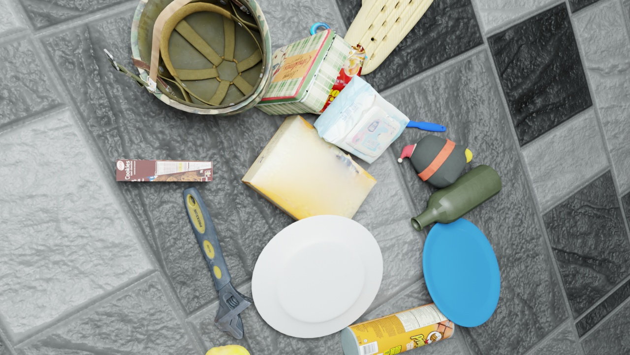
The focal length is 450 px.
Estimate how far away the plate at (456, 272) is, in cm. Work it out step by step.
Edge pixels: (461, 217), (461, 326)
Actual span across the view ≈ 22.5 cm
Apparent span = 326 - 217 = 109 px
Distance from the camera = focal length * actual span / apparent span = 450 * 22.5 / 109 = 92.9 cm
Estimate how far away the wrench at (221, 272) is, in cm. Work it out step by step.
Edge pixels: (197, 190), (236, 338)
Actual span across the view ≈ 25.9 cm
Apparent span = sqrt((236 - 197)^2 + (338 - 190)^2) = 153 px
Distance from the camera = focal length * actual span / apparent span = 450 * 25.9 / 153 = 76.2 cm
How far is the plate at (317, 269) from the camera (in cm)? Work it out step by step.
Edge pixels: (252, 276), (382, 276)
Actual span across the view ≈ 23.0 cm
Apparent span = 382 - 252 = 130 px
Distance from the camera = focal length * actual span / apparent span = 450 * 23.0 / 130 = 79.6 cm
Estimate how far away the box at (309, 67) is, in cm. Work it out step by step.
Edge pixels: (325, 29), (283, 114)
Actual span across the view ≈ 14.9 cm
Apparent span = sqrt((325 - 283)^2 + (114 - 29)^2) = 95 px
Distance from the camera = focal length * actual span / apparent span = 450 * 14.9 / 95 = 70.6 cm
